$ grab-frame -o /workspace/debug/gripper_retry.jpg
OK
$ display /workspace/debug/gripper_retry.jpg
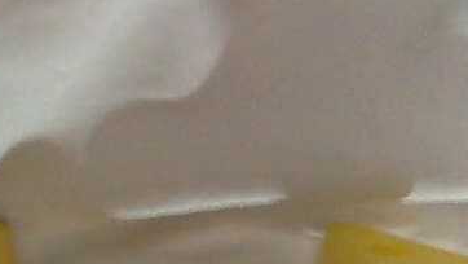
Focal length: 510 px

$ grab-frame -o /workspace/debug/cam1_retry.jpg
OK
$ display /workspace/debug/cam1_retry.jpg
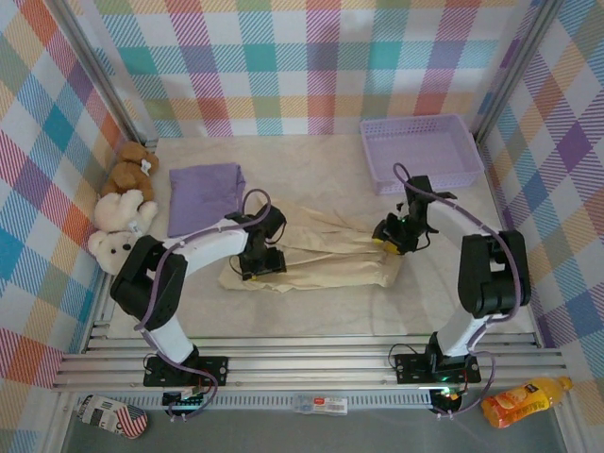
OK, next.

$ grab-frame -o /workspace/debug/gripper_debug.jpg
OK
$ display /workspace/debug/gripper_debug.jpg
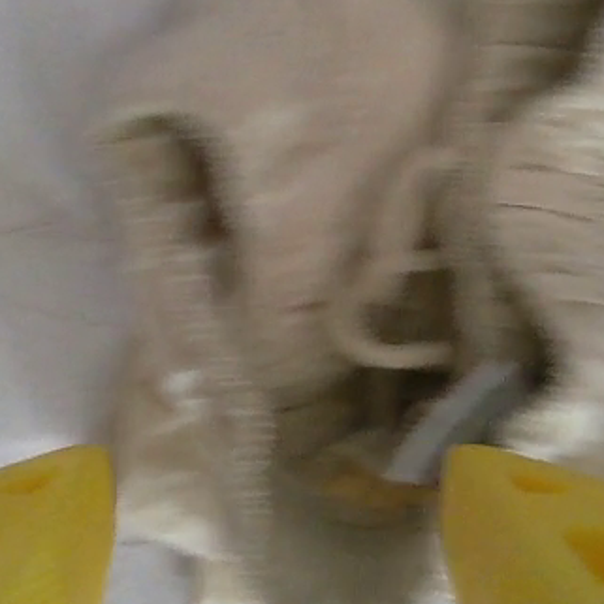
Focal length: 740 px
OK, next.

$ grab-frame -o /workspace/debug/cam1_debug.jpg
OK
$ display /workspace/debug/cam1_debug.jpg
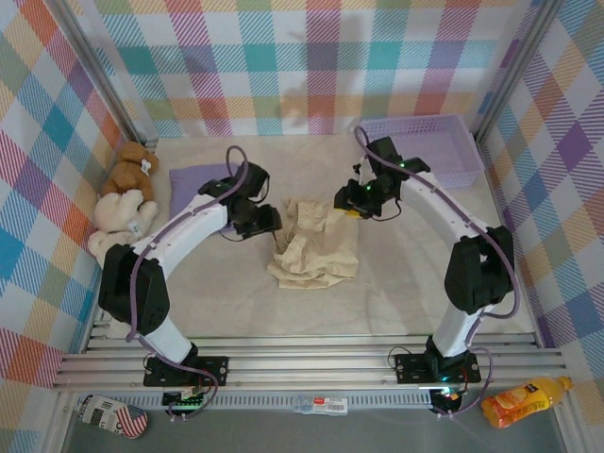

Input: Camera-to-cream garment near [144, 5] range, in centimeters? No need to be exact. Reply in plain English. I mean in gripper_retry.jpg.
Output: The camera is separated from the cream garment near [144, 5] by 9 centimeters.
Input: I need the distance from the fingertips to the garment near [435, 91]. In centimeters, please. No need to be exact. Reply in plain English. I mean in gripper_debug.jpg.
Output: The gap between the jaw tips and the garment near [435, 91] is about 10 centimeters.
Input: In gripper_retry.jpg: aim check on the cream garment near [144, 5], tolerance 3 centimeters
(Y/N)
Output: N
